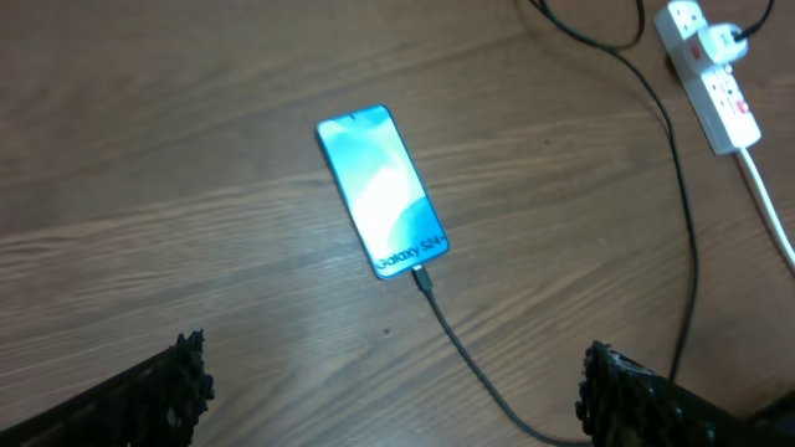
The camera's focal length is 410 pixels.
In the photo, does the phone appear to the left of the hand? Reply YES or NO. -> YES
The phone: still ahead of the fingertips after they advance 20 inches in the direction they face? Reply YES or NO. -> NO
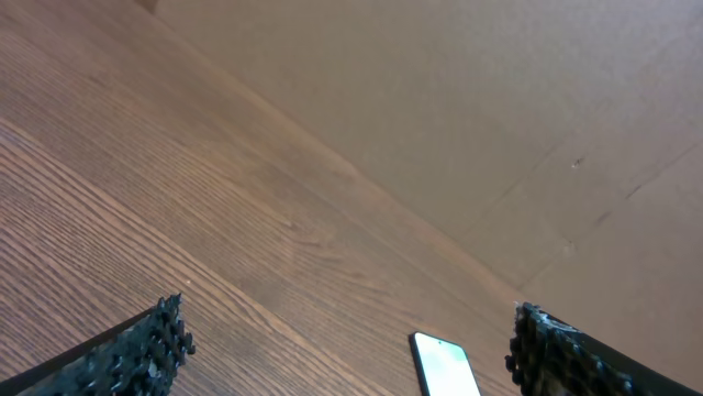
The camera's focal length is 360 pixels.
In the photo, does the phone appear to the left of the hand? Reply YES or NO. -> NO
The phone: still ahead of the fingertips after they advance 4 inches in the direction they face? Reply YES or NO. -> YES
